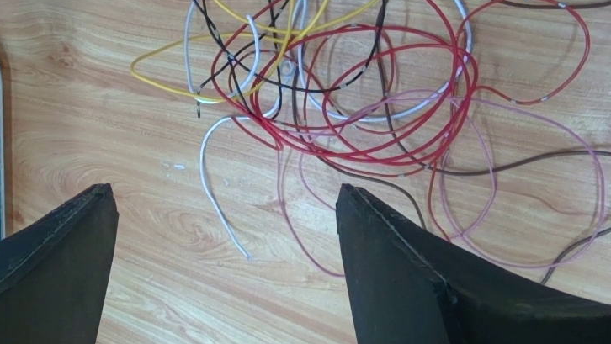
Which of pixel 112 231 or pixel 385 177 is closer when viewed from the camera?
pixel 112 231

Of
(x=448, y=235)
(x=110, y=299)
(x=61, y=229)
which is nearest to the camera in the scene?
(x=61, y=229)

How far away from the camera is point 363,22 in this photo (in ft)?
0.98

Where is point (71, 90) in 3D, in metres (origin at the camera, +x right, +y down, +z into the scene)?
(-0.178, -0.062, 0.392)

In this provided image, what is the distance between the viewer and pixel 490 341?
65mm

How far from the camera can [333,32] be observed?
0.997ft

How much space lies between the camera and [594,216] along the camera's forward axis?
29.0cm

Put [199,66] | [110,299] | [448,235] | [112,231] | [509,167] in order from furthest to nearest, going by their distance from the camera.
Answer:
[110,299] > [199,66] > [448,235] > [509,167] > [112,231]

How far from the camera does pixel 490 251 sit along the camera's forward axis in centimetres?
31.6

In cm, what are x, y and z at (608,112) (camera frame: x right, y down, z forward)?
(13.9, -2.9, 27.2)

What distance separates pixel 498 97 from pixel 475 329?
23.7cm

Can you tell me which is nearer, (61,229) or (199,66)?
(61,229)

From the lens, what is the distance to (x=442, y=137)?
11.94 inches

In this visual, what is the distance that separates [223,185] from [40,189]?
186mm

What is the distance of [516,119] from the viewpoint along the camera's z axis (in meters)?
0.29

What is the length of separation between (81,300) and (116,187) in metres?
0.31

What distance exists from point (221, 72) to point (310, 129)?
0.237 feet

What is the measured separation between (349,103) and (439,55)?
0.182 ft

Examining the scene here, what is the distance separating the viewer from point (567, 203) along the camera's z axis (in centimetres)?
29.2

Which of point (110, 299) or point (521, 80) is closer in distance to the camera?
point (521, 80)

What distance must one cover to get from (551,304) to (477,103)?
235 millimetres

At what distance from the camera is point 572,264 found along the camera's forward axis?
0.991 feet

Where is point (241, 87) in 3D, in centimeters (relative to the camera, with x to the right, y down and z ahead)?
(-4.1, -5.2, 33.4)
